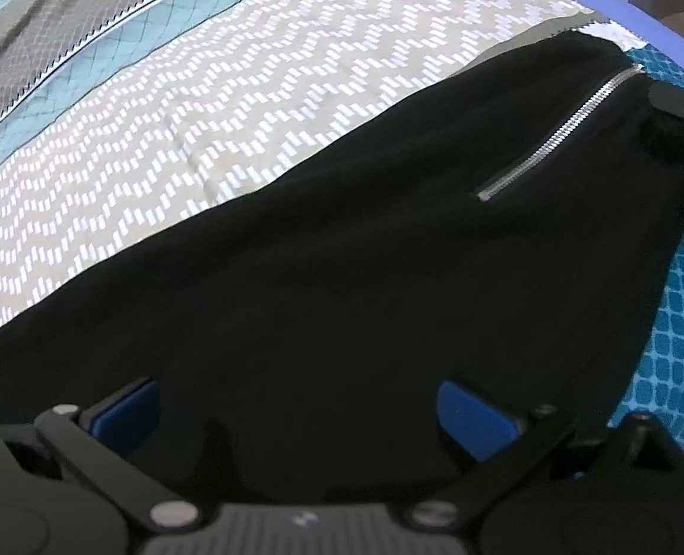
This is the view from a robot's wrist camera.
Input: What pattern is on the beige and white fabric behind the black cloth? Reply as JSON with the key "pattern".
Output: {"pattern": "zigzag made of short white dashes"}
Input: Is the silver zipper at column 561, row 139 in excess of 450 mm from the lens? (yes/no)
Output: no
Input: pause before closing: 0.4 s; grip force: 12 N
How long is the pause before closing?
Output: The pause before closing is 0.4 s.
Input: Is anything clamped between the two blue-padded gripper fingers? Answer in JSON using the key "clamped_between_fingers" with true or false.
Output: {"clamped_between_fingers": false}
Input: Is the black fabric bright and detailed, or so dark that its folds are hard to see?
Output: It is so dark that most of its folds are hard to see.
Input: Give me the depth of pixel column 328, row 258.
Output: 199 mm
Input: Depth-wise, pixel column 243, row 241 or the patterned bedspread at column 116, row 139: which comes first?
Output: pixel column 243, row 241
